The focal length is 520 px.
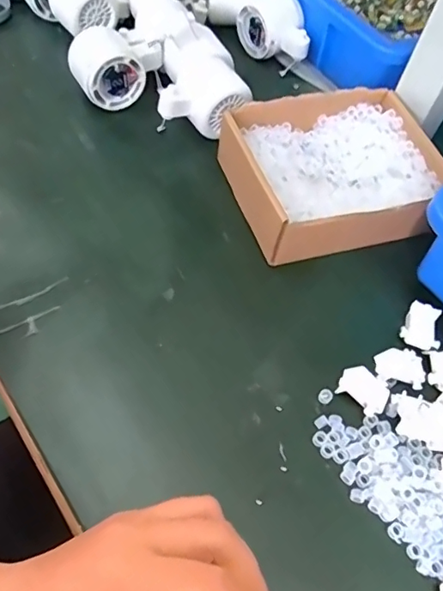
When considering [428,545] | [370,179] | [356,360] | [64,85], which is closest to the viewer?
[428,545]

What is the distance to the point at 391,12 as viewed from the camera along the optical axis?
649 mm

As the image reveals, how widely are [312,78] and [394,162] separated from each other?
179 mm

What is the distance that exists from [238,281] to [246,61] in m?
0.312

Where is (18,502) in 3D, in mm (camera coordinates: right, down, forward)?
(-180, 184, 459)

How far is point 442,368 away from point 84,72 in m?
0.390

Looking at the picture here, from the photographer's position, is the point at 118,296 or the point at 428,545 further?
the point at 118,296

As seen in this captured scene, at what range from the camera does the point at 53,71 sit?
1.778 ft

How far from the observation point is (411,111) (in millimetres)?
467

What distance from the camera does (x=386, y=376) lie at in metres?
0.365

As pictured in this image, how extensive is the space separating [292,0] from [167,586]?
0.557 meters

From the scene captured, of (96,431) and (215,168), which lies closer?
(96,431)

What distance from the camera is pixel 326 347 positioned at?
14.86 inches

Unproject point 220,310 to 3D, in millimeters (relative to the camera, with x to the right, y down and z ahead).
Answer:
(-1, 11, 387)

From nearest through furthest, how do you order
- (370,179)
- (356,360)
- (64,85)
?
(356,360)
(370,179)
(64,85)

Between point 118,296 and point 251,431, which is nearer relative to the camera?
point 251,431

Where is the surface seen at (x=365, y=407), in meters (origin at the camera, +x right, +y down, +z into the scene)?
(0.097, 0.076, 0.349)

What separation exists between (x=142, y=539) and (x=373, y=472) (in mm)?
163

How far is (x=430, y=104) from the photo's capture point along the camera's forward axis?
0.453m

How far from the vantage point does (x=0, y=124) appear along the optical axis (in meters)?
0.500

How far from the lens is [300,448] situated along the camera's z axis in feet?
1.094

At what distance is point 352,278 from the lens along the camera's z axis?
0.421m

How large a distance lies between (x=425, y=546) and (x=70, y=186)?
0.370 metres
